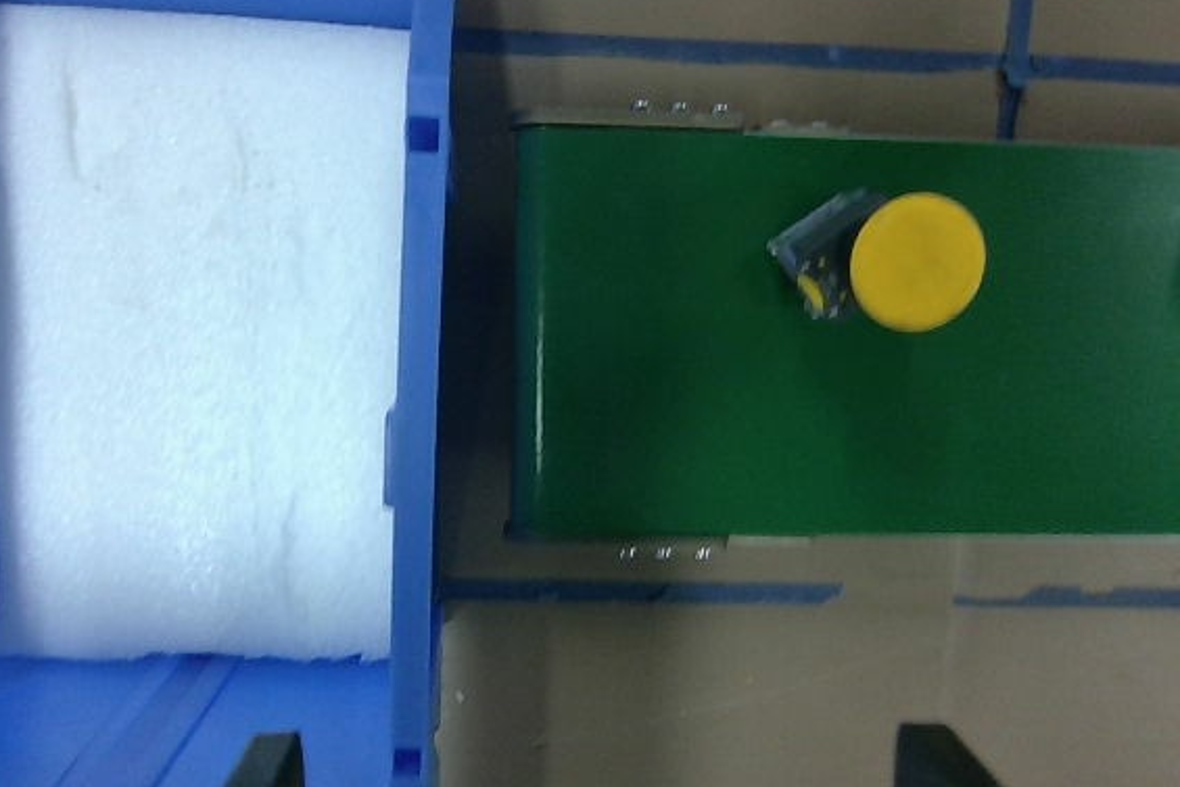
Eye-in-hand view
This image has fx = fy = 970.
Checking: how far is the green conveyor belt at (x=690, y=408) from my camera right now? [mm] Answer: Depth: 353 millimetres.
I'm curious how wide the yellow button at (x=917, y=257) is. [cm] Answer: Probably around 4.3 centimetres.
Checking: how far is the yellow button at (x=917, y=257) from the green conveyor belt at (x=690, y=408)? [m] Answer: About 0.092 metres.
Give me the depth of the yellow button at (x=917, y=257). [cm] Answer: That's 31.1 centimetres.
